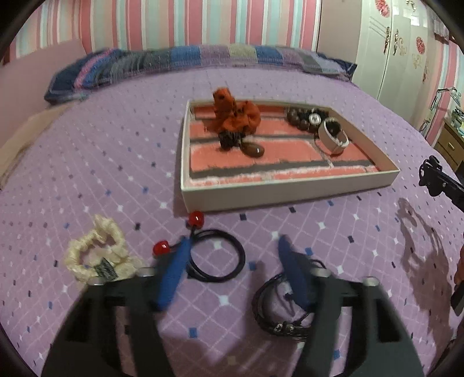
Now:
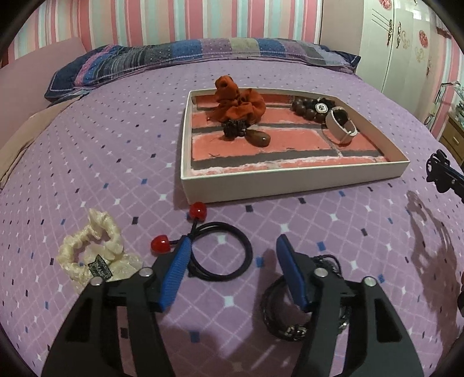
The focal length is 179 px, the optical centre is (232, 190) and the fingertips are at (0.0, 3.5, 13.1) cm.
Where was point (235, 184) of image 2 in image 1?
[231, 195]
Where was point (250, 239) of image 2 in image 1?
[243, 245]
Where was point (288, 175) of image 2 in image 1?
[281, 186]
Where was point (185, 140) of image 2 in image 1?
[184, 150]
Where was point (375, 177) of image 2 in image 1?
[364, 186]
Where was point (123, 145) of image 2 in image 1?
[124, 152]
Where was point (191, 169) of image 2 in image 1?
[189, 179]
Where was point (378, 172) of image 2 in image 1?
[368, 182]
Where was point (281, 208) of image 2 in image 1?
[272, 216]
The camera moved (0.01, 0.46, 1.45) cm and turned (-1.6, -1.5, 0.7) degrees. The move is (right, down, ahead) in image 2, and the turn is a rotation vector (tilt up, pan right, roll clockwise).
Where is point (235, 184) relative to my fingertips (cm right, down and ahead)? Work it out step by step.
In image 1: (231, 195)
Lens distortion: small
Without the rotation = (231, 195) rotated by (1.6, 1.5, -0.7) degrees = (236, 190)
Parallax in y = 190 - 184 = 6 px, too small to triangulate
Depth by eye ≈ 14.7 cm
Right of the camera = (x - centre x) * depth / focal length = (235 - 232) * 14.7 / 179 = 0.2 cm
Down from the camera = (y - centre y) * depth / focal length = (184 - 190) * 14.7 / 179 = -0.5 cm
From the fingertips = (right, down, depth) - fingertips = (0.2, -0.5, 14.7) - (0.0, 3.5, 13.1) = (0.2, -4.0, 1.6) cm
If I closed now, would that point be between the fingertips? no
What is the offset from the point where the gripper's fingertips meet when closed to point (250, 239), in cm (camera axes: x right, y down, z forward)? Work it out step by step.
In image 1: (243, 245)
Lens distortion: small
Without the rotation = (243, 245) rotated by (1.6, 1.5, -0.7) degrees = (248, 240)
Parallax in x = 248 - 250 = -2 px, too small to triangulate
Depth by eye ≈ 13.9 cm
Right of the camera = (x - centre x) * depth / focal length = (250 - 232) * 13.9 / 179 = 1.4 cm
Down from the camera = (y - centre y) * depth / focal length = (239 - 190) * 13.9 / 179 = 3.8 cm
From the fingertips = (right, down, depth) - fingertips = (1.4, 3.8, 13.9) - (0.0, 3.5, 13.1) = (1.4, 0.3, 0.8) cm
If I closed now, would that point be between the fingertips? maybe
